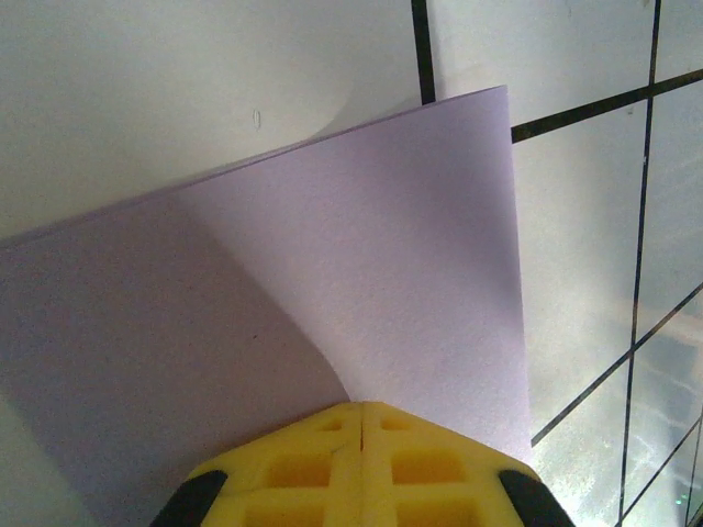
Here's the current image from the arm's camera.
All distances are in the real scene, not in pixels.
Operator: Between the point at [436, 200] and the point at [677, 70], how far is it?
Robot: They're about 4.7 inches apart.
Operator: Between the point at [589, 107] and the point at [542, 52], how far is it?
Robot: They're about 1.1 inches apart.
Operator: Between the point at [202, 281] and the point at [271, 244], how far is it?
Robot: They're about 0.5 inches apart.
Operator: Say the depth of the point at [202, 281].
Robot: Close to 2.7 inches.
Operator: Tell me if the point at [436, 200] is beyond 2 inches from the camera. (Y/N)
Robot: Y.
